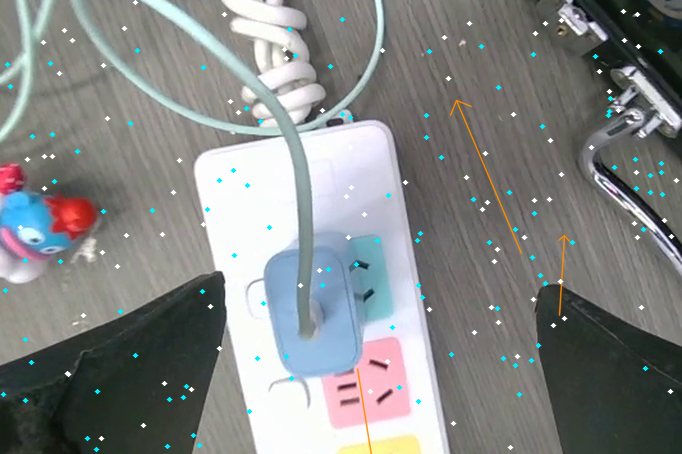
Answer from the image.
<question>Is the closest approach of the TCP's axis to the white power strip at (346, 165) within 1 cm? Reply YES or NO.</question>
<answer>NO</answer>
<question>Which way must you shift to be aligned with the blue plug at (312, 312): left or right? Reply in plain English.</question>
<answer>Relative to my fingers, the blue plug at (312, 312) is on my left.</answer>
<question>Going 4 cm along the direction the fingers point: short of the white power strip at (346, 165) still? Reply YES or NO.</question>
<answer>YES</answer>
